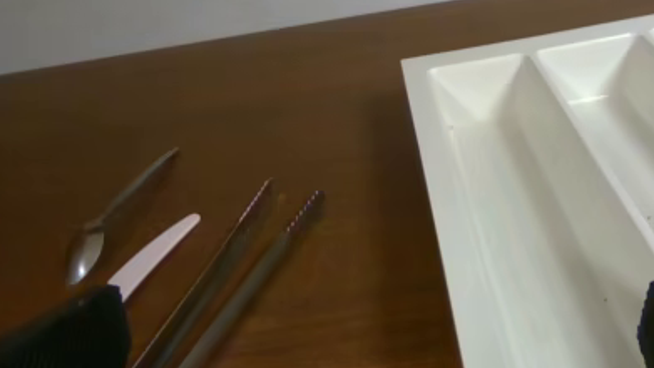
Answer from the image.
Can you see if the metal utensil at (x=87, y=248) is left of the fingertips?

Yes.

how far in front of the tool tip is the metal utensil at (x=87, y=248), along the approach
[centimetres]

Roughly 21.2 centimetres.

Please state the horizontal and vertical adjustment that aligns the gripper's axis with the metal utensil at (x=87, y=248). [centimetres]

Left 19.9 centimetres, down 16.2 centimetres.

